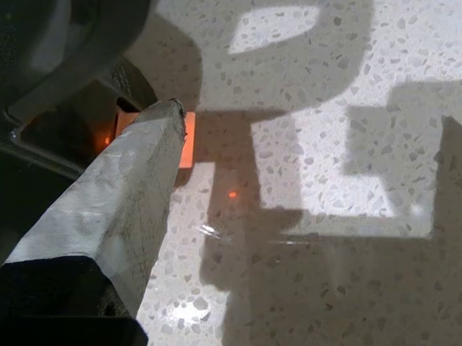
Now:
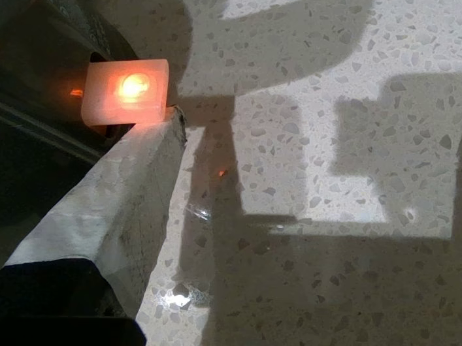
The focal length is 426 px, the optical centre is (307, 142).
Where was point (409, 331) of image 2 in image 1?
[411, 334]
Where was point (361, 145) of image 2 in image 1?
[361, 163]
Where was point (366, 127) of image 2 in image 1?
[365, 146]
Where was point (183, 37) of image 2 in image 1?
[193, 67]
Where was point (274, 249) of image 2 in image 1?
[284, 262]
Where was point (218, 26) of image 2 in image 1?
[225, 56]
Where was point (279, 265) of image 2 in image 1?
[290, 277]
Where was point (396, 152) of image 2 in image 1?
[393, 168]
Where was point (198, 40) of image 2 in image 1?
[207, 69]
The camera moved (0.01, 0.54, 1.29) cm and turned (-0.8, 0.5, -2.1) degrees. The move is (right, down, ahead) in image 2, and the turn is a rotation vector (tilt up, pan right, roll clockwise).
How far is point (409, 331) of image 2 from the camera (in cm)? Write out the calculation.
Same point in image 1: (411, 334)
Lens distortion: small
Without the rotation = (411, 334) rotated by (0.8, -0.5, 2.1) degrees = (400, 330)
Shift in x = 400 - 409 = -9 px, too small to triangulate
Depth ≈ 12.9 cm
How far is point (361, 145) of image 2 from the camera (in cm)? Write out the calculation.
Same point in image 1: (361, 163)
Lens distortion: small
Without the rotation = (361, 163) rotated by (0.8, -0.5, 2.1) degrees = (357, 159)
Shift in y = 159 - 145 = 14 px
Pixels from centre = 159 - 142 = 17 px
Depth = (focal length · move down - pixels from centre · move ahead) / shift = (426 · 0.54 - 17 · 1.29) / 14 = (230.04 - 21.93) / 14 = 208.11 / 14 = 14.9 cm
